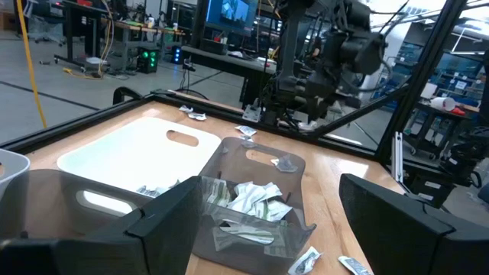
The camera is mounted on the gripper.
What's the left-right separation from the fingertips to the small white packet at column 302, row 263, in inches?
right 2.3 in

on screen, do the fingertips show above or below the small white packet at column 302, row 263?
above

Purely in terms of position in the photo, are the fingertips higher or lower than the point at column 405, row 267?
higher

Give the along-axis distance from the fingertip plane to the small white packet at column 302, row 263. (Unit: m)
about 0.137 m

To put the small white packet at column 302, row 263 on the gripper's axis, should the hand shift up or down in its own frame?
down

